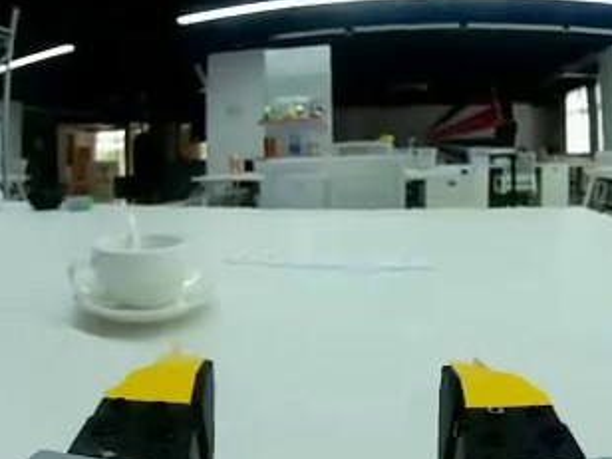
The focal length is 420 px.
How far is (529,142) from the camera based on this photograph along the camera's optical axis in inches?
194.85

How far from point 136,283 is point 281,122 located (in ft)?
13.12

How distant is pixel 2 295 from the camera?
39.8 cm

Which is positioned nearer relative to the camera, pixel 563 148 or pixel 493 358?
pixel 493 358

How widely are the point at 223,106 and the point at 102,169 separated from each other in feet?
6.07

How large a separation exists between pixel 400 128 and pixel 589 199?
2539 mm

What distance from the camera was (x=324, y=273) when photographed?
54.0cm

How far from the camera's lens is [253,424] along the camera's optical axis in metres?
0.22

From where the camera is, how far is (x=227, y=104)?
5257 millimetres

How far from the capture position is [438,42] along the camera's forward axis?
4.89m

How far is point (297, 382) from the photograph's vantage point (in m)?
0.27

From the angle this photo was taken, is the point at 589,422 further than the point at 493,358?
No

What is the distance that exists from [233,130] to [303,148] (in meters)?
1.50

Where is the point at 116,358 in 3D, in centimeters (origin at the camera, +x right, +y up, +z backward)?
(-14.7, -10.4, -29.3)

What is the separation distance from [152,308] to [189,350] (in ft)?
0.21

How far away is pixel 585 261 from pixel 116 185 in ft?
17.97

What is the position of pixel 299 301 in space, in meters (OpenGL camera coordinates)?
(-0.008, -0.075, -0.438)

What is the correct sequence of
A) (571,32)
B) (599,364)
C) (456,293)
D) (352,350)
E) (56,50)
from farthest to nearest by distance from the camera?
(56,50), (571,32), (456,293), (352,350), (599,364)

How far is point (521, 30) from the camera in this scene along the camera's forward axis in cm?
441.3

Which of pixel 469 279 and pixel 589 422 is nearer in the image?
pixel 589 422

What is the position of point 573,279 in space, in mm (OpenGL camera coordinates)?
(311, -69, -422)

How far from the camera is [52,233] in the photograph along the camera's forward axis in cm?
79.7

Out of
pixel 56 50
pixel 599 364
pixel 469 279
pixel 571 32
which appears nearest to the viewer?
pixel 599 364
